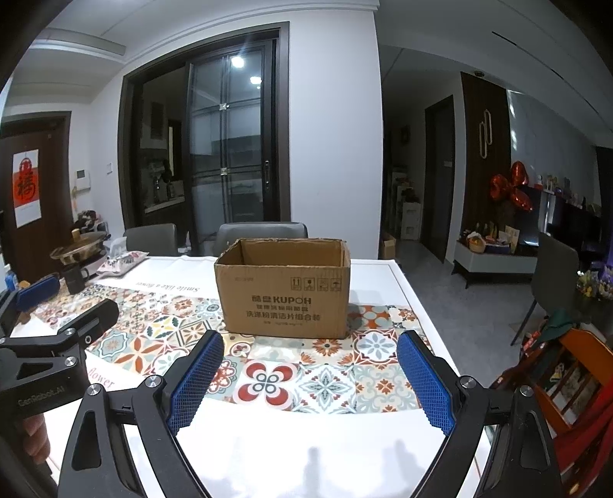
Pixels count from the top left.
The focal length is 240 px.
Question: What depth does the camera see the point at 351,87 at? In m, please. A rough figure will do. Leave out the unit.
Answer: 1.24

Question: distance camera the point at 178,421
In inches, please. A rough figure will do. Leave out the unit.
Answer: 2

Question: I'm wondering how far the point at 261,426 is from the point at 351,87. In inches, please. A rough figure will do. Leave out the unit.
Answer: 65

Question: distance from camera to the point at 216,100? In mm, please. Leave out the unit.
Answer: 1434

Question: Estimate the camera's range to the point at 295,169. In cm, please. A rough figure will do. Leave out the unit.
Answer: 146

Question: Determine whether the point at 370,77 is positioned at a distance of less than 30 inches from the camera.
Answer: No

